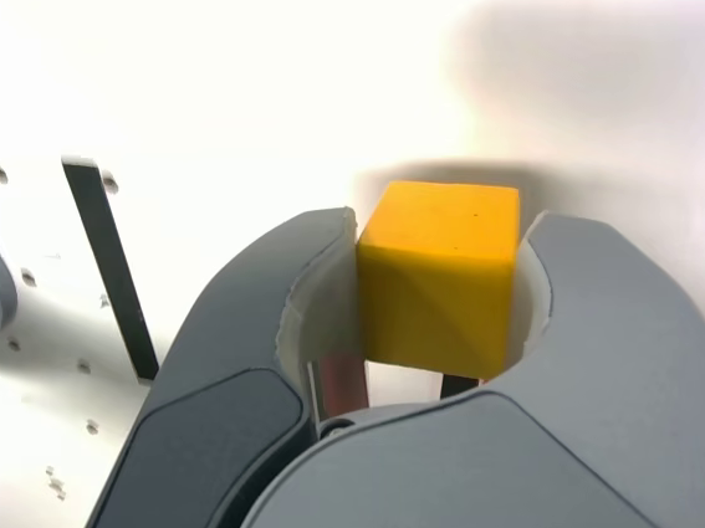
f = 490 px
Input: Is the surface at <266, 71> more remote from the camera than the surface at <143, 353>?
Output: No.
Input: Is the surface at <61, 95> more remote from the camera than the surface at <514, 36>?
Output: Yes.
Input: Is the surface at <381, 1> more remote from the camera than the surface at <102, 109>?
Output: No.
